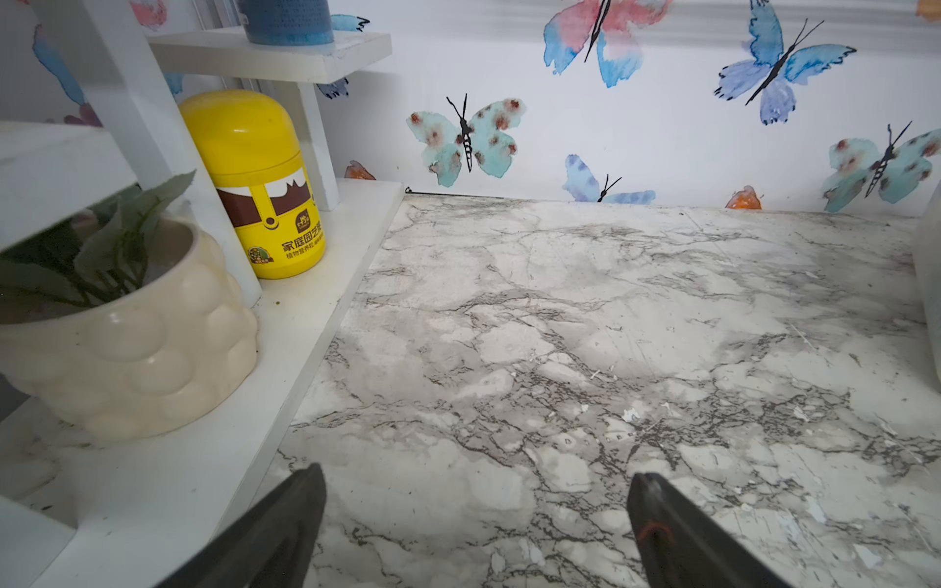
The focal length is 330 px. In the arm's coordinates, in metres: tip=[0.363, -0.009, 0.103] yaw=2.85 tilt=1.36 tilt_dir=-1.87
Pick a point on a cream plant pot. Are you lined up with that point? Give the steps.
Cream plant pot: pixel (135, 364)
Where the gripper would land if lowered vertically: (468, 580)
Gap right in the image ~ -0.155 m
Gap up in the image ~ 0.057 m
Image right, in the arm's axes = (cos(yaw), sin(yaw)) = (cos(2.85), sin(2.85)) = (-0.958, 0.287)
Image up, in the arm's axes = (-sin(yaw), cos(yaw)) = (-0.287, -0.958)
Move = gap right * image right + gap up * image up = -0.155 * (-0.958, 0.287) + 0.057 * (-0.287, -0.958) = (0.132, -0.099) m
Target = tip + move = (0.363, -0.009) + (0.132, -0.099) = (0.495, -0.108) m
Distance to move = sqrt(0.132**2 + (-0.099)**2) = 0.165 m
Lined up (within 0.02 m)? 0.165 >= 0.02, so no
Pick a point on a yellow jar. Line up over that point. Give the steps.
Yellow jar: pixel (239, 125)
Where the gripper would land if lowered vertically: (468, 580)
Gap right in the image ~ -0.156 m
Gap up in the image ~ 0.192 m
Image right, in the arm's axes = (cos(yaw), sin(yaw)) = (cos(2.85), sin(2.85)) = (-0.958, 0.287)
Image up, in the arm's axes = (-sin(yaw), cos(yaw)) = (-0.287, -0.958)
Move = gap right * image right + gap up * image up = -0.156 * (-0.958, 0.287) + 0.192 * (-0.287, -0.958) = (0.094, -0.229) m
Target = tip + move = (0.363, -0.009) + (0.094, -0.229) = (0.457, -0.238) m
Distance to move = sqrt(0.094**2 + (-0.229)**2) = 0.248 m
Lined up to begin with (within 0.02 m)? 0.248 >= 0.02, so no
